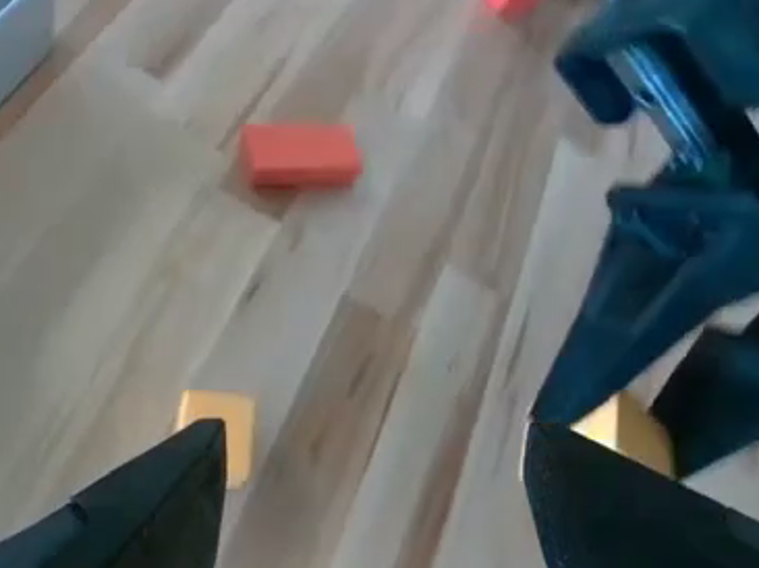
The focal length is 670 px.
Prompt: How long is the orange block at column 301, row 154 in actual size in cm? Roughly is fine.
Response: 6

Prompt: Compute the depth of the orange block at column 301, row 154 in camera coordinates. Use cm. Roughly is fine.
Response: 35

